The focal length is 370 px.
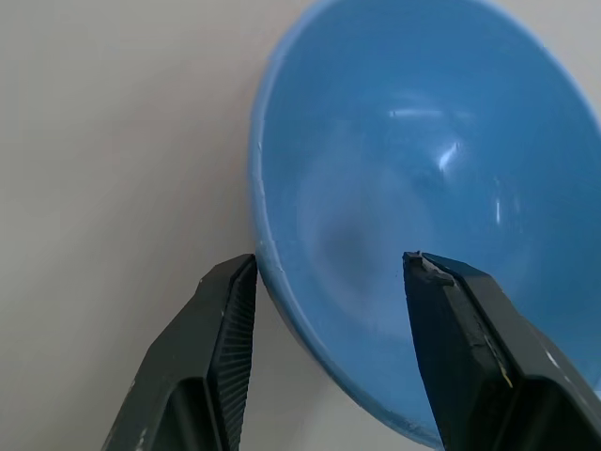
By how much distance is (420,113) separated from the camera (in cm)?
15.2

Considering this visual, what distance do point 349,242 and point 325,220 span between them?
13 millimetres

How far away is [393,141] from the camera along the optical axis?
5.95 inches

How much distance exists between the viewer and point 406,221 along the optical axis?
0.494 ft

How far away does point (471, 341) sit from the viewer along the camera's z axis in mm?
63

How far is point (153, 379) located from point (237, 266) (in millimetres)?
30

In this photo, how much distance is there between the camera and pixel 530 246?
151 mm

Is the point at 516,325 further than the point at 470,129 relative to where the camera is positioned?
No

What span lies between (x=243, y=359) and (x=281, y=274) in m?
0.02

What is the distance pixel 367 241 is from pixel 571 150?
8.7 cm

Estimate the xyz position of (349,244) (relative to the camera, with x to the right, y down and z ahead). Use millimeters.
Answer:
(20, 7, 140)

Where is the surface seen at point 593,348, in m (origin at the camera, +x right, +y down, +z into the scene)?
(0.103, 0.042, 0.126)

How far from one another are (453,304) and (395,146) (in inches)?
3.74

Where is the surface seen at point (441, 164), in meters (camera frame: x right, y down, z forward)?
(0.063, -0.026, 0.158)

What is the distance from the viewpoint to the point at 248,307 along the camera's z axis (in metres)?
0.08

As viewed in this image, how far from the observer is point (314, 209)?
136 mm

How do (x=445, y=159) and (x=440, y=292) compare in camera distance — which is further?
(x=445, y=159)

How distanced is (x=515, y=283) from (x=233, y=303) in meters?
0.13

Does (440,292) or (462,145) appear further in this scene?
(462,145)

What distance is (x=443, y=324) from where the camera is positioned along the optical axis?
0.07m

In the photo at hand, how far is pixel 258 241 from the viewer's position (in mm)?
86
